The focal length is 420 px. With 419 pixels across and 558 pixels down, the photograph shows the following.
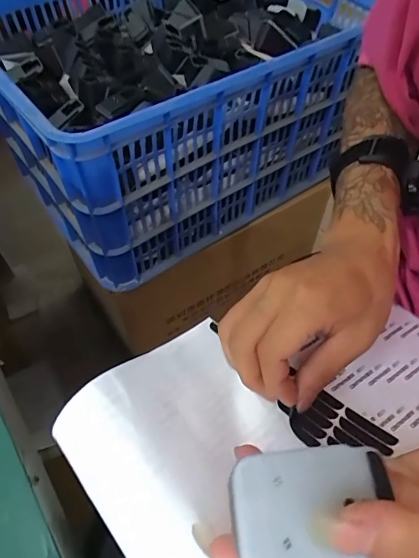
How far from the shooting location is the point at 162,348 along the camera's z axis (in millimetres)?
292

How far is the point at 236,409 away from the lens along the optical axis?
0.902ft

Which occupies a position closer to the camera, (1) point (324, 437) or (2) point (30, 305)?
(1) point (324, 437)

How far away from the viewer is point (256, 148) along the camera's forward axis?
25.73 inches

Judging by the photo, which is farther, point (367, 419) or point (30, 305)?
point (30, 305)

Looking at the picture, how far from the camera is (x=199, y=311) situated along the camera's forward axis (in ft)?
2.895

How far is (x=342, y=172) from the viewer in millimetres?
351

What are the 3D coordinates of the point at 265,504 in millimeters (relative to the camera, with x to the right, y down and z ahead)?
(22, 87, 160)

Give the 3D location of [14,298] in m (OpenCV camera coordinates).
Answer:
(-0.520, 0.052, 1.129)

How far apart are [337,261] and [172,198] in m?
0.388

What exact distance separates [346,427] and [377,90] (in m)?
0.285

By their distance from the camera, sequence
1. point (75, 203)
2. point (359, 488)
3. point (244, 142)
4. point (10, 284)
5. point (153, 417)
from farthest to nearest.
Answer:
point (10, 284) → point (244, 142) → point (75, 203) → point (153, 417) → point (359, 488)

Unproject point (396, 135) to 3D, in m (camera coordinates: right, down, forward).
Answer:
(0.158, -0.121, 0.350)

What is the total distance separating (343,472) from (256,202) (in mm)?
626

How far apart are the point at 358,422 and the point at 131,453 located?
153 mm

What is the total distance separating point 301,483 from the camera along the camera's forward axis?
0.545ft

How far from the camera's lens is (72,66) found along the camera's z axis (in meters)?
0.575

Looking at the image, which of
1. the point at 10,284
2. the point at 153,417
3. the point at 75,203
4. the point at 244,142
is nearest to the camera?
the point at 153,417

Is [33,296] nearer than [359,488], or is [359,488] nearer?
[359,488]

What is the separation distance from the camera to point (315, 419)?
278 mm

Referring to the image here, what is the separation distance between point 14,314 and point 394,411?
1078mm

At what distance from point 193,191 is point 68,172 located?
20.0cm

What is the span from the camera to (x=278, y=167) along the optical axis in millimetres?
717
